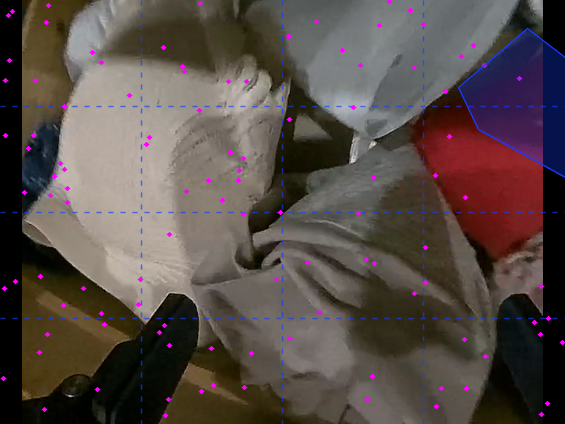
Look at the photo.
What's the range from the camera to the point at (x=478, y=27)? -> about 0.115 metres
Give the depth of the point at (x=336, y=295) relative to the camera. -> about 0.131 metres
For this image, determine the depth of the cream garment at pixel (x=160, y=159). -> about 0.139 metres
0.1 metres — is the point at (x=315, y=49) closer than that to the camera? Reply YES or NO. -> NO
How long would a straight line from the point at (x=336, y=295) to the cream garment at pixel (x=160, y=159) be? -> about 0.075 metres
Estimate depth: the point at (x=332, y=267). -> about 0.132 metres
